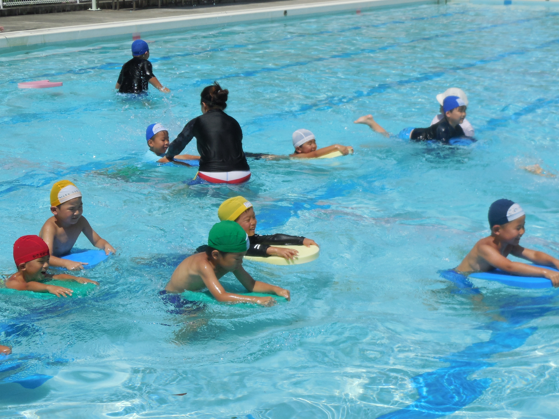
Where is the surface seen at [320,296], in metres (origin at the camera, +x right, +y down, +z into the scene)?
(0.30, 0.63, 4.95)

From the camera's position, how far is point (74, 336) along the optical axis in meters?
4.33

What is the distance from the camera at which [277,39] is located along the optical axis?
16.9 metres

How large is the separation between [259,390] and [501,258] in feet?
6.70

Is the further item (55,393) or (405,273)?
(405,273)

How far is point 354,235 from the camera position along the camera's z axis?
19.8 ft

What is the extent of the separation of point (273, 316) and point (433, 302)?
3.79 feet

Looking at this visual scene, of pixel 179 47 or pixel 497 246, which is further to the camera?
pixel 179 47

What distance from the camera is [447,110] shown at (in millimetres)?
7981

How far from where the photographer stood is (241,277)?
464 centimetres

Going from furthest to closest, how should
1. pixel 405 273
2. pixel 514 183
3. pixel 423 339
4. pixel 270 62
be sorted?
pixel 270 62 > pixel 514 183 > pixel 405 273 > pixel 423 339

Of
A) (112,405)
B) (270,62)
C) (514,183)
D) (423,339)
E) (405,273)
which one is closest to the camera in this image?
(112,405)

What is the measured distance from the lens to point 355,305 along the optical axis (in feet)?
15.9

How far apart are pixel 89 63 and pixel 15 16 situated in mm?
5678

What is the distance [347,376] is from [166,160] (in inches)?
166

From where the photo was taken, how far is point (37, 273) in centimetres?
471

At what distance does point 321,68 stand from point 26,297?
997 centimetres

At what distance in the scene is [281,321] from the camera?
4.55 meters

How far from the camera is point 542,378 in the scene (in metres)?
3.85

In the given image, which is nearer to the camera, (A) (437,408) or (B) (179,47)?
(A) (437,408)

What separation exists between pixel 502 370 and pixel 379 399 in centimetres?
76

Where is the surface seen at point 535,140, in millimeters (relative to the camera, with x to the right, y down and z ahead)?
(3371, -912, 8986)

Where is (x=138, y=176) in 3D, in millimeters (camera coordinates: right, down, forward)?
(-1569, -364, 7540)
